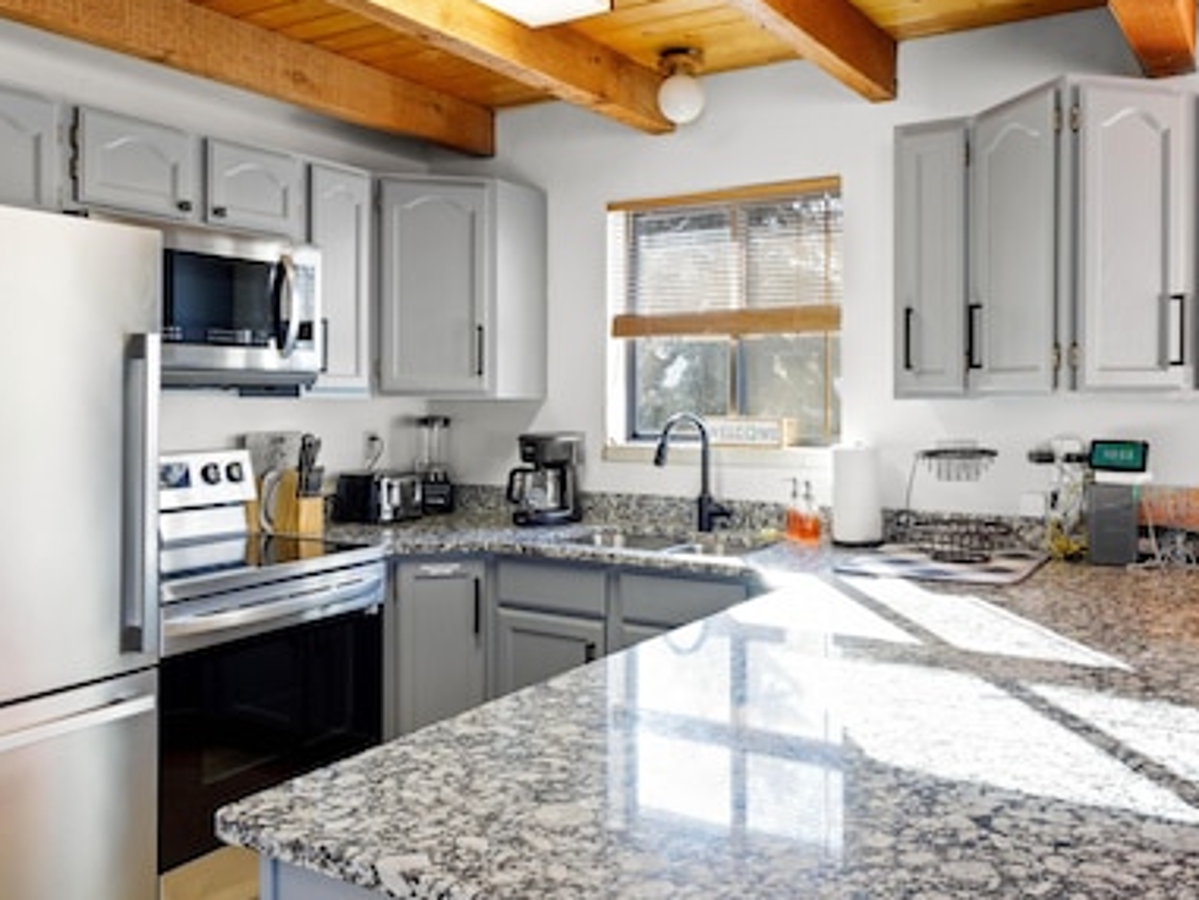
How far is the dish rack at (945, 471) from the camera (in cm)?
335.5
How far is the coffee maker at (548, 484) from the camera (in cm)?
395.3
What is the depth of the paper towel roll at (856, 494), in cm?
334.6
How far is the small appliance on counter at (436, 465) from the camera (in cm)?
434.4
